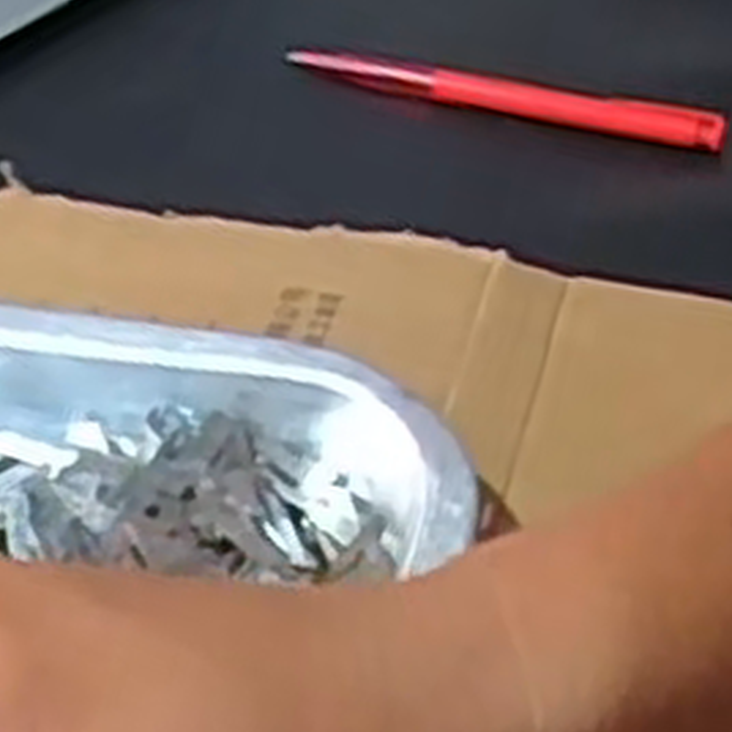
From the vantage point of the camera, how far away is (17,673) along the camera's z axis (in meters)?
0.233

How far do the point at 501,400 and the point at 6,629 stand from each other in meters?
0.224

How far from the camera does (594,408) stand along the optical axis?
441mm

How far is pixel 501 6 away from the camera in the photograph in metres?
0.595

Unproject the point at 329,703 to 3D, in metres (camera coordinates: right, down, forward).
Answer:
(-0.005, 0.047, 0.242)

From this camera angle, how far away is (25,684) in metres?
0.233

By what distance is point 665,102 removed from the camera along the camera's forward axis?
525 millimetres

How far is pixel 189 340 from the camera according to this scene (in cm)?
41.3

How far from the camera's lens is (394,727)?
244 mm

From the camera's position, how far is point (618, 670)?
0.264 meters

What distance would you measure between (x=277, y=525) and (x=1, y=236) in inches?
6.18

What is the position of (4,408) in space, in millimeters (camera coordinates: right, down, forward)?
(-89, 10, 428)

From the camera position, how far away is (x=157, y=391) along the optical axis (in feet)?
1.359

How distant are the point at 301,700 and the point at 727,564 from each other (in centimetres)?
8.2

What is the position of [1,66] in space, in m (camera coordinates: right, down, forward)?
(-0.119, -0.098, 0.567)
